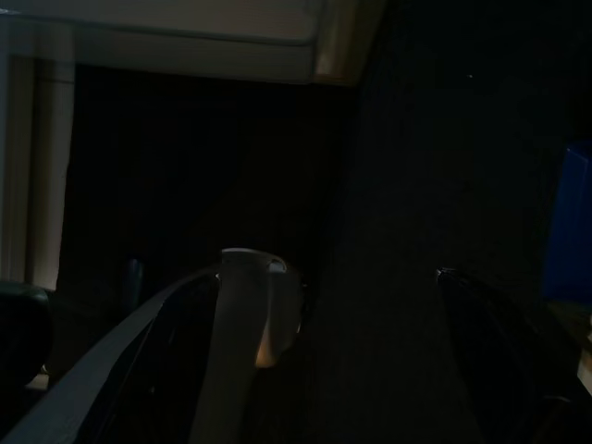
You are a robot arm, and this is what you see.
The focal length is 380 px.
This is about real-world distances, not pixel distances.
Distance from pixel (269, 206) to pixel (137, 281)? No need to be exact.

Approx. 282 millimetres

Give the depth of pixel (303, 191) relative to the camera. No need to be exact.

Approx. 633 millimetres

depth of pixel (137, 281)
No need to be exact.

Approx. 681 millimetres

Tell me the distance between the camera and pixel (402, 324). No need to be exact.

Approx. 613 millimetres

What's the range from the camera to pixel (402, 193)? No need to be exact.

Approx. 610 millimetres

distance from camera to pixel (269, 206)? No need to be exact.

Approx. 642 millimetres

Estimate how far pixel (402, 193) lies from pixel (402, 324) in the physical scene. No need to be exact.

Approx. 213 millimetres

